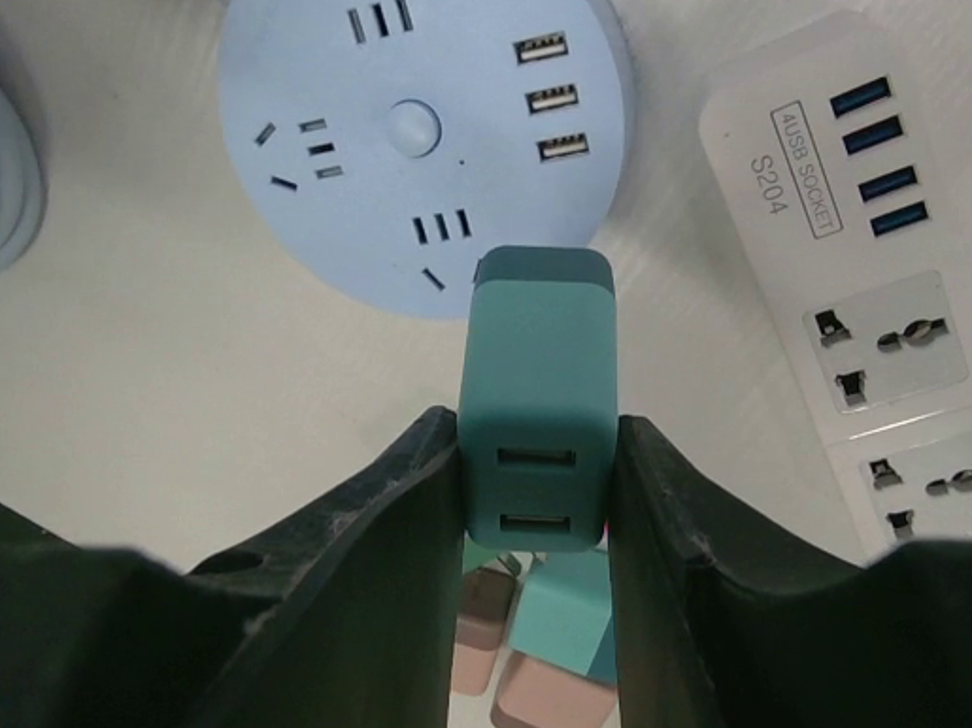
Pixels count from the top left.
Q1. Please tell me how long the teal plug at (540, 366) is. I need it in centimetres.
A1. ~6cm

Q2. Can you tell how far the teal plug at (540, 366) is from the camera (centimetres)?
A2. ~12cm

Q3. For this image, determine the depth of the round blue socket block at (427, 65). I need it in centimetres.
A3. ~18cm

